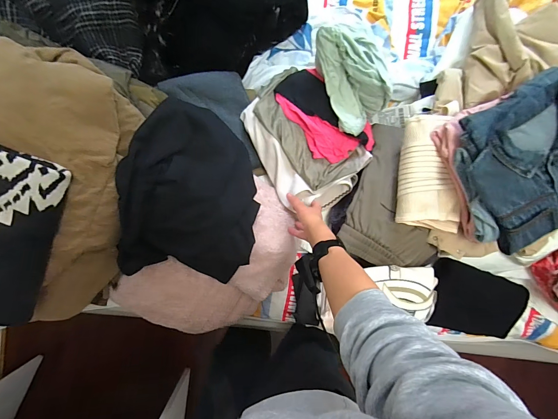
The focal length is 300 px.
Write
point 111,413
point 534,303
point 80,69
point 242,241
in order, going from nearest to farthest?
point 80,69, point 242,241, point 534,303, point 111,413

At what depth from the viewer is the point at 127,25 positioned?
2.379ft

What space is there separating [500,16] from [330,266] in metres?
0.66

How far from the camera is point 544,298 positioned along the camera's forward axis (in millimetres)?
866

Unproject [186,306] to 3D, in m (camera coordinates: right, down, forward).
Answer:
(-0.229, 0.242, 0.739)

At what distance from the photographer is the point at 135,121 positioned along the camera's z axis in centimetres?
60.3

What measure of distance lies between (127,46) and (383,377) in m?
0.85

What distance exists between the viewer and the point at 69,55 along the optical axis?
56.9 cm

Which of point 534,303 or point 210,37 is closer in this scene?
point 210,37

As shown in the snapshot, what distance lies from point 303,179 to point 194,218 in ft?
0.98

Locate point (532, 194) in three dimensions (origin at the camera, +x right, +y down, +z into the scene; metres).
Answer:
(0.476, -0.028, 0.562)

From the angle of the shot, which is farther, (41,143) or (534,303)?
(534,303)

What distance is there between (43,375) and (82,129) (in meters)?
1.38

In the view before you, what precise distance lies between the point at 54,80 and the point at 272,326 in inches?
31.02

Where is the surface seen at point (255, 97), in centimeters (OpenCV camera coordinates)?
(-6.3, -29.9, 81.1)

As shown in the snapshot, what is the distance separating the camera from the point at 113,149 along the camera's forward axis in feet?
1.82

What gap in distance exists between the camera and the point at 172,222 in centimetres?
59.0

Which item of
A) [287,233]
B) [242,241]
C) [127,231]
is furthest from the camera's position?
[287,233]

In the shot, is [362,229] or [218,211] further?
[362,229]

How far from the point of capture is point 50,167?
50.3 cm

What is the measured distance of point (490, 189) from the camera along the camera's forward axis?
560 millimetres

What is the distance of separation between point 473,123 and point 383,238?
0.29 metres

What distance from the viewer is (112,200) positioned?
1.903 ft
